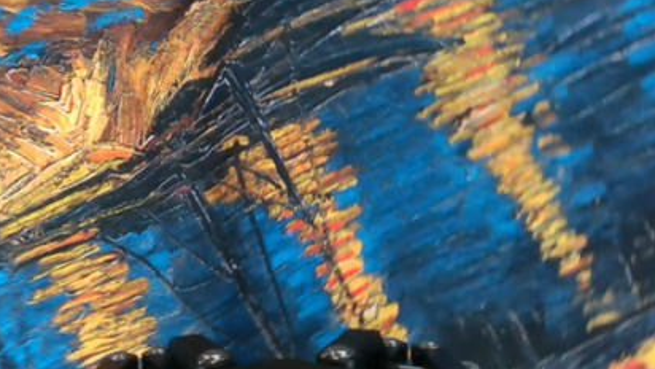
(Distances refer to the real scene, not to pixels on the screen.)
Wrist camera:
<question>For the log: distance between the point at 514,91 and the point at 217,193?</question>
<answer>About 178 millimetres.</answer>
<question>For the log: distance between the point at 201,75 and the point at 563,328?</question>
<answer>About 254 millimetres.</answer>
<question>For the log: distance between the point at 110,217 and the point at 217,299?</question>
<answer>About 78 millimetres.</answer>
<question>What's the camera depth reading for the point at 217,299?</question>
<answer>About 414 millimetres.</answer>
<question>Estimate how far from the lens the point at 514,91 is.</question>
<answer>About 411 millimetres.</answer>
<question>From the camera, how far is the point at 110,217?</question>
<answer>About 412 millimetres.</answer>
